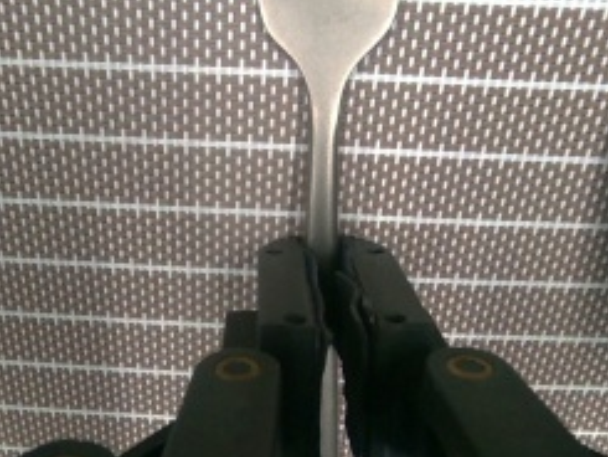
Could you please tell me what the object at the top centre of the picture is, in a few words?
a silver metal utensil
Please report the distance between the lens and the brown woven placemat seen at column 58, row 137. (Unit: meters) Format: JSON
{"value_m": 0.097}
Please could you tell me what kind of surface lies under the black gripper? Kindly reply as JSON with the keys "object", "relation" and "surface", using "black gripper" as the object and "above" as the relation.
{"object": "black gripper", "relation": "above", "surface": "brown and white woven mat"}
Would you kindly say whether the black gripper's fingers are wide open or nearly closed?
nearly closed
